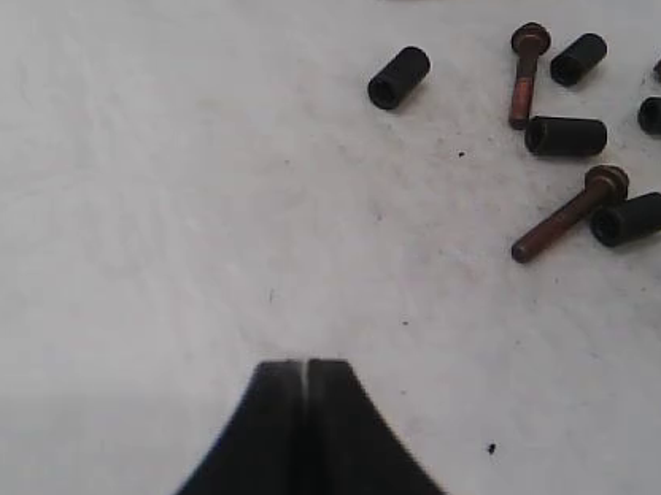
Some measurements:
> I'd like the distance from the camera to pixel (27, 483). No need to be exact.
227 mm
> Say the depth of pixel (547, 297). No need to be exact.
318 mm
> Looking at this photo, what's the depth of pixel (247, 276)? No need to be exact.
289 mm
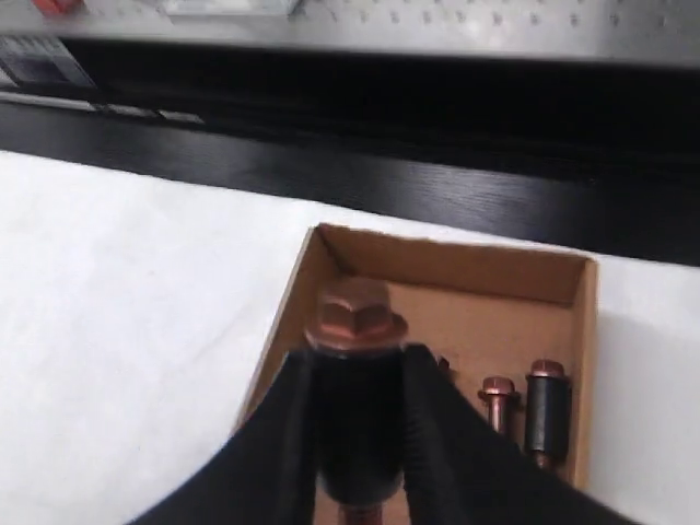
> I'd like the distance from the camera to pixel (504, 392). No need to be exact.
264 mm
> Say the depth of pixel (368, 271). No need to be exact.
327 mm
> Looking at this photo, what's the depth of pixel (503, 364)? No need to be exact.
281 mm
